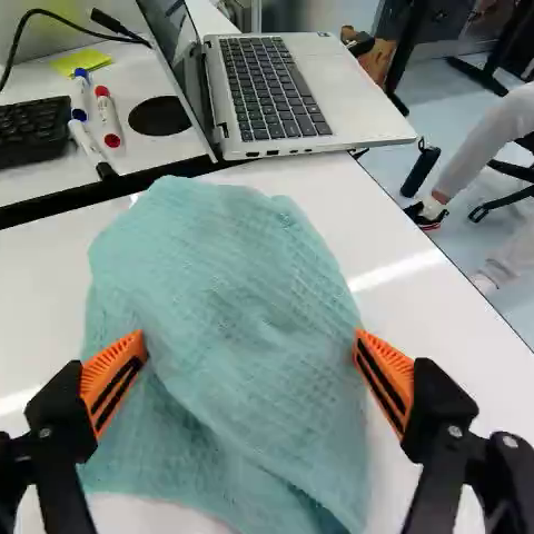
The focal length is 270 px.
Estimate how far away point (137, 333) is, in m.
0.167
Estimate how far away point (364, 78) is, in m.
0.363
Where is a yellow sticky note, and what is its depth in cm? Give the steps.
Location: (88, 58)
Edges: (57, 70), (103, 54)
Apparent span = √((103 - 57)² + (70 - 54)²) = 49 px
Physical span ≈ 7.7 cm
Distance from the camera = focal length · physical span / apparent span = 270 · 7.7 / 49 = 42.4 cm
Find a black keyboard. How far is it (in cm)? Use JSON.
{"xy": [276, 106], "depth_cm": 32.5}
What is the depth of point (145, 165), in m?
0.296
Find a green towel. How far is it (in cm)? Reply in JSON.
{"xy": [239, 423], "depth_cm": 14.0}
